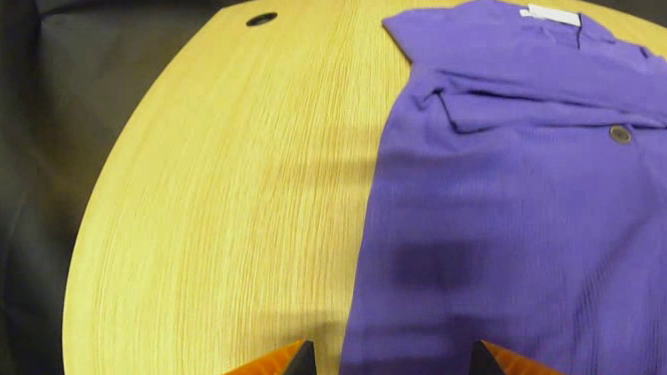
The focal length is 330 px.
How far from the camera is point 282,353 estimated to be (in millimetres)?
125

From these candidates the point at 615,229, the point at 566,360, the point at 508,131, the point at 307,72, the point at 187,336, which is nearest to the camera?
the point at 566,360

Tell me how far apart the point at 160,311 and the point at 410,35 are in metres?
0.450

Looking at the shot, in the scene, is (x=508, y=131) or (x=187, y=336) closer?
(x=187, y=336)

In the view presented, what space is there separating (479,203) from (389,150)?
9.1cm

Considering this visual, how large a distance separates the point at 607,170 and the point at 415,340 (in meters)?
0.235

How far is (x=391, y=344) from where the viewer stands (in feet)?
0.601

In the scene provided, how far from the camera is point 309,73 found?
36.5cm

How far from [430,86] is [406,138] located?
8.3 cm

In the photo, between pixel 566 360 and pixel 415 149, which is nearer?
pixel 566 360

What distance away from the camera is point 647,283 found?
14.5 centimetres

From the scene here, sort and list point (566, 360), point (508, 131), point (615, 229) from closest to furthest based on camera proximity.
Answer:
point (566, 360) → point (615, 229) → point (508, 131)

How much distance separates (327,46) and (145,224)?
329 mm

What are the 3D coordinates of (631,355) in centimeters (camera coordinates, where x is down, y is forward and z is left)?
(13.1, 12.1, -20.9)

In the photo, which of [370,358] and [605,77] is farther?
[605,77]

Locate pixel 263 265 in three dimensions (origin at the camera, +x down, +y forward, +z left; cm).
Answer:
(6.7, 24.2, 5.7)

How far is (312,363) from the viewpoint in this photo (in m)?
0.134

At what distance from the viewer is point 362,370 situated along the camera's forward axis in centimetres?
17.8

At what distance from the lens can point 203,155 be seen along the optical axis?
0.326m

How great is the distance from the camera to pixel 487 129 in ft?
0.850

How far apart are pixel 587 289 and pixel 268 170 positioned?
0.943 feet

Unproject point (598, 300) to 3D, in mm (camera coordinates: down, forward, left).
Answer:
(86, 154, -184)

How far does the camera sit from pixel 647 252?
15.7 cm
